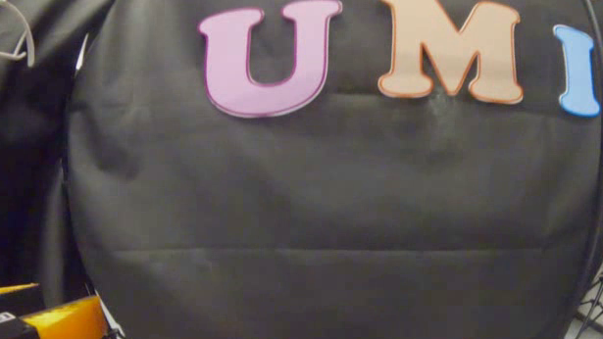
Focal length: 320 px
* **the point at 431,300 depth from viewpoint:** 628 millimeters
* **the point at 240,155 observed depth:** 647 millimeters
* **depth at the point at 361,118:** 622 millimeters
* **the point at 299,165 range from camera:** 636 millimeters
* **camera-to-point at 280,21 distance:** 632 millimeters
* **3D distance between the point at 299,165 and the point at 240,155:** 126 millimeters
